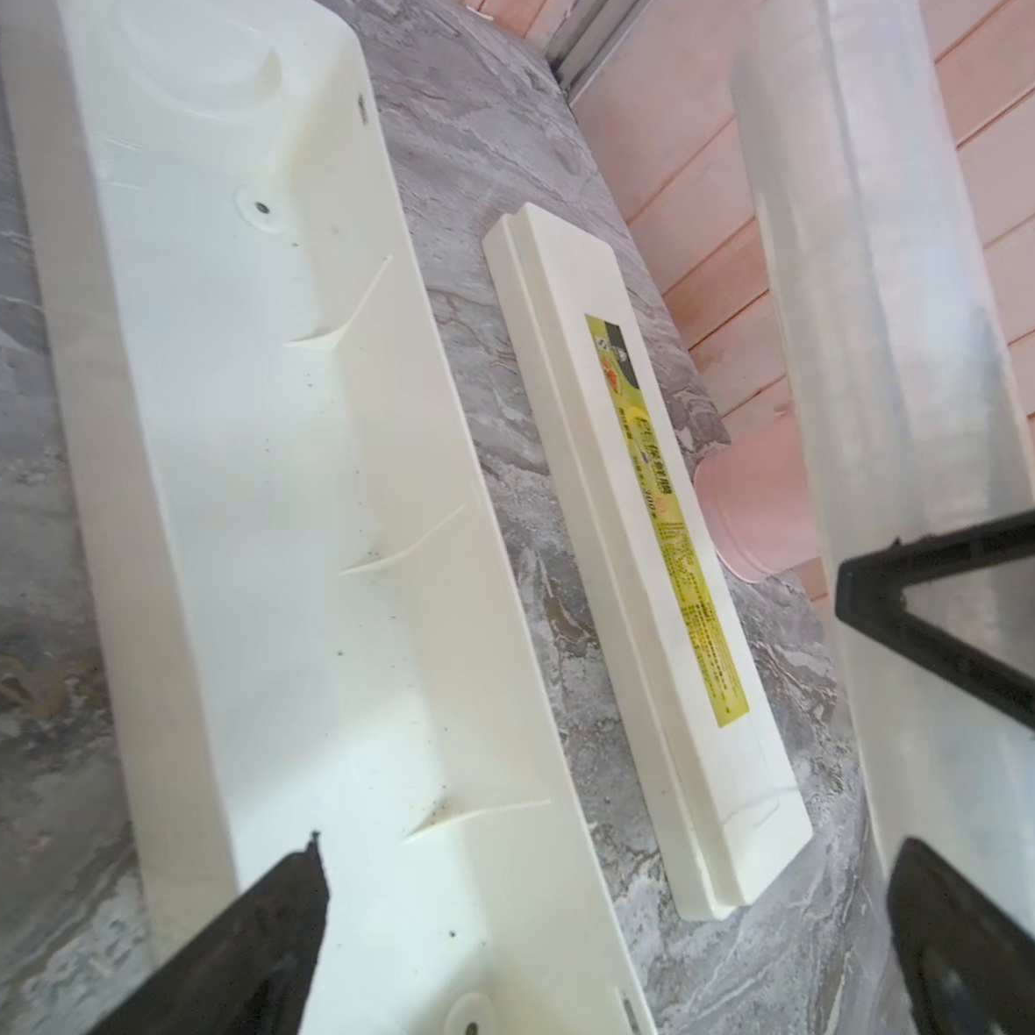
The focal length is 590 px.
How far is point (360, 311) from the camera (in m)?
0.21
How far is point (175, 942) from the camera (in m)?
0.14
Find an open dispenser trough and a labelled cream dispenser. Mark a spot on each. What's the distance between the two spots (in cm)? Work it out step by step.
Open dispenser trough: at (252, 408), depth ~ 19.9 cm
Labelled cream dispenser: at (653, 542), depth ~ 28.5 cm
Offset across the image ~ 14.9 cm
Depth offset = 28.5 - 19.9 = 8.6 cm
Total distance = sqrt(offset across the image**2 + depth offset**2) = sqrt(14.9**2 + 8.6**2) = 17.2 cm
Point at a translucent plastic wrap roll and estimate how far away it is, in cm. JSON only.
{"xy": [897, 361], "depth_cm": 16.6}
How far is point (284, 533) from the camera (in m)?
0.19
